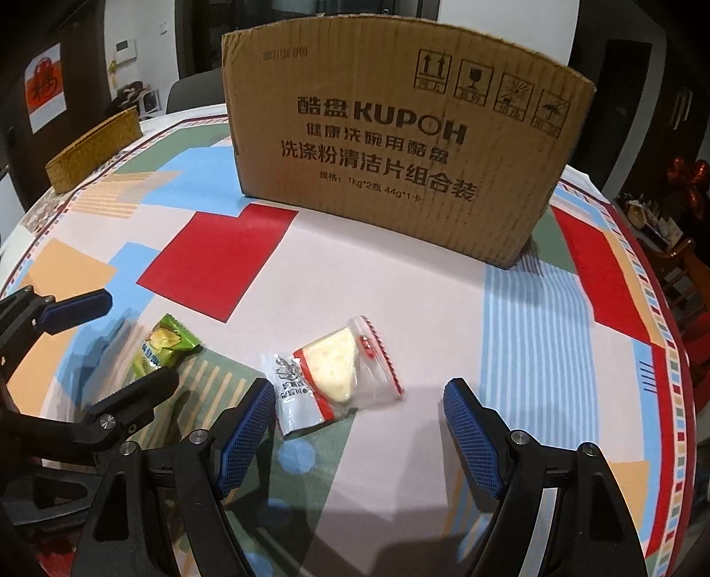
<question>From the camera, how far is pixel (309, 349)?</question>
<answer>Looks like 12.7 centimetres.</answer>
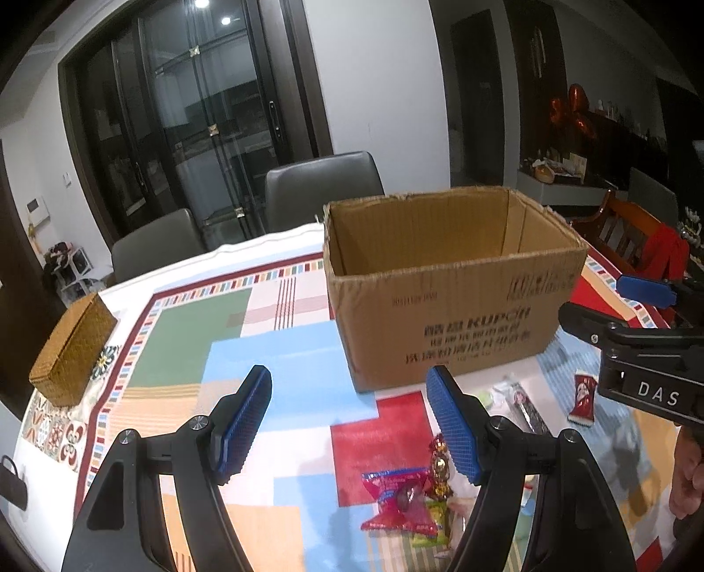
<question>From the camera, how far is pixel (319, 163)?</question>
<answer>Looks like 80.0 centimetres.</answer>
